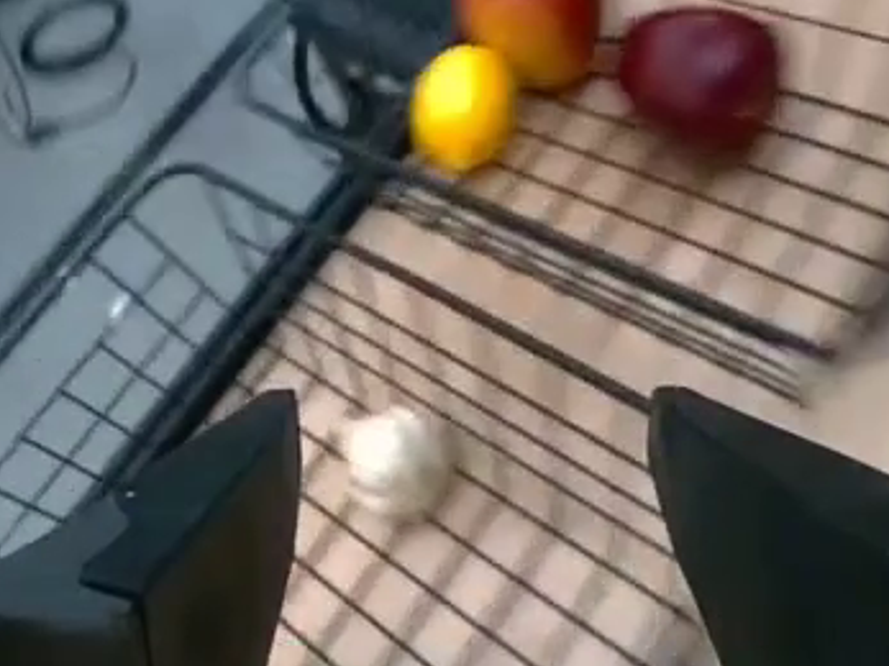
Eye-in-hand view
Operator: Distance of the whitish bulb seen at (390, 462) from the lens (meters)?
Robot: Around 0.349 meters
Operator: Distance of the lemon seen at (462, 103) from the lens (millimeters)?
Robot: Around 421 millimeters
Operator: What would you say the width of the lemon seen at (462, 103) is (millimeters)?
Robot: Around 54 millimeters
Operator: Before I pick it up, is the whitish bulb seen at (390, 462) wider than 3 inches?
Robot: No
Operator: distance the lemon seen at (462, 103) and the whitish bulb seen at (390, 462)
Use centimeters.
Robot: Around 18.6 centimeters
